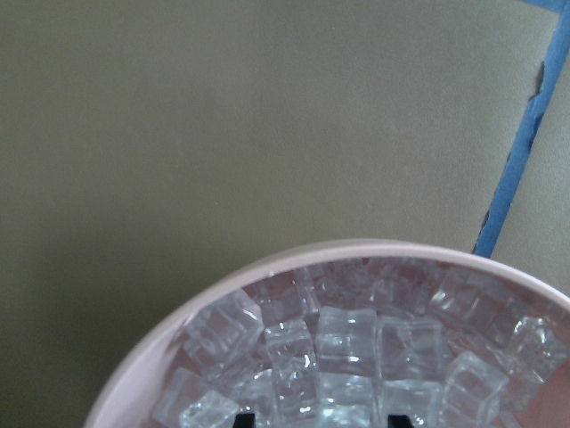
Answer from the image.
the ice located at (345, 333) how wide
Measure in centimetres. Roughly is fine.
2 cm
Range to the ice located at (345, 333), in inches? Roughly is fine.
7 in
